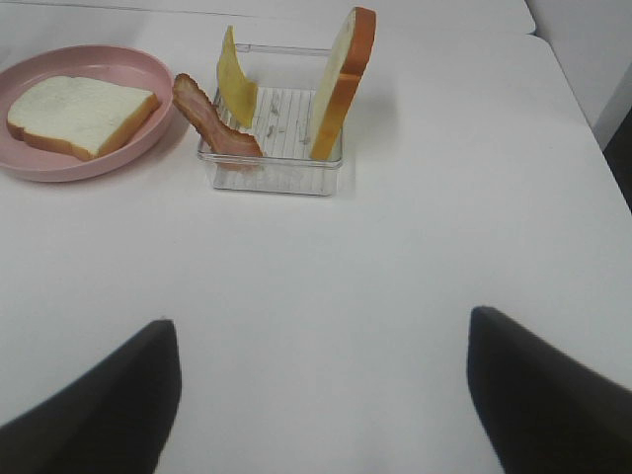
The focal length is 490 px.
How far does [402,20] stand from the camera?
688 millimetres

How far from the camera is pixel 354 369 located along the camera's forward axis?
1.188 ft

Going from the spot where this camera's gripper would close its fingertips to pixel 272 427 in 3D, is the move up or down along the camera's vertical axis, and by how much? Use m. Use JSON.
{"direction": "down", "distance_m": 0.109}

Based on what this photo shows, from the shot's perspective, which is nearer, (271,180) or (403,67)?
(271,180)

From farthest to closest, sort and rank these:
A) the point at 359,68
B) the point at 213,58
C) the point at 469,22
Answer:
the point at 469,22
the point at 213,58
the point at 359,68

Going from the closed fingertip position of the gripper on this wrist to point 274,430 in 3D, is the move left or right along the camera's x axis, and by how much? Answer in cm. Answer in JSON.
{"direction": "left", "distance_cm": 2.9}

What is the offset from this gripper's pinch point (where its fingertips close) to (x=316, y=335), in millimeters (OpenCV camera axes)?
(0, 58, 259)

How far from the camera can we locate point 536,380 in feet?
0.290

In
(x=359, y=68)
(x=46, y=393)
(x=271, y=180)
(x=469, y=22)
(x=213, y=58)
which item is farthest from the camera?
(x=469, y=22)

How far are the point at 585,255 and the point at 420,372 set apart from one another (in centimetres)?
19.3

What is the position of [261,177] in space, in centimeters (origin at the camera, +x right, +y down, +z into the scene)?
(-5.2, -3.9, 46.2)

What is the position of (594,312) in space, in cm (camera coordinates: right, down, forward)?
(22.2, 7.5, 39.9)

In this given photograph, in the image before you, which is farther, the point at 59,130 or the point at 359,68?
the point at 59,130

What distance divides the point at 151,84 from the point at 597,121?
1.618ft

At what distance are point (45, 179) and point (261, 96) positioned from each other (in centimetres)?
24.2

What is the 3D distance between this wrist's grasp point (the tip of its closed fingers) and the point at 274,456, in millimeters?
239

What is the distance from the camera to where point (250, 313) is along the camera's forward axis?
0.390 m

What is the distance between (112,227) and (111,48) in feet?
0.820

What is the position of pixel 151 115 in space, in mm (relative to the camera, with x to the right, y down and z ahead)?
(-179, -112, 538)

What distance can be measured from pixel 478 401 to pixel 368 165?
401 millimetres

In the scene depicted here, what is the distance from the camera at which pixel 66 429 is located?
0.241 ft

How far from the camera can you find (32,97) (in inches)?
20.43

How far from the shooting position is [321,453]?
1.065 feet

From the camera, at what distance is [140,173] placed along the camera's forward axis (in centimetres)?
48.9

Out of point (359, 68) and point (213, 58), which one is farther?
point (213, 58)

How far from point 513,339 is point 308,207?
37.0 cm

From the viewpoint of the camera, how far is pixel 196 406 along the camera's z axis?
1.126 feet
